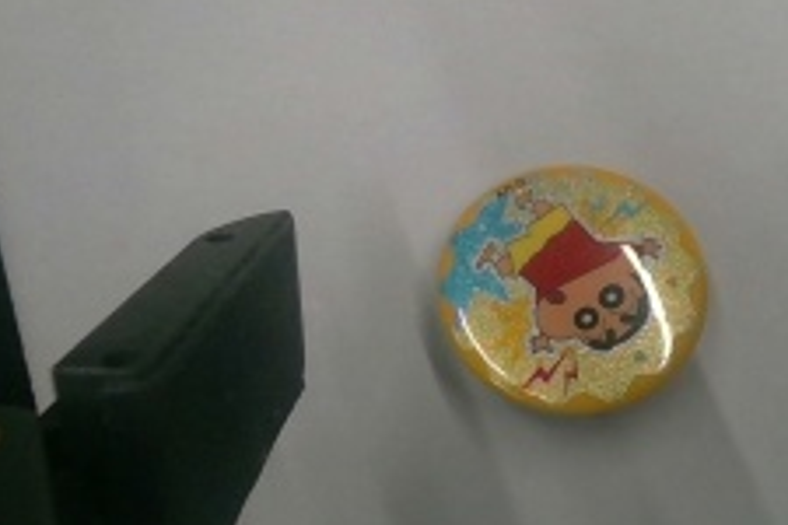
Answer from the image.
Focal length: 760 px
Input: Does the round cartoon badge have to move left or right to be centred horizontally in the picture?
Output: left
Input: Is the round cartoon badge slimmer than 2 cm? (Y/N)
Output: N
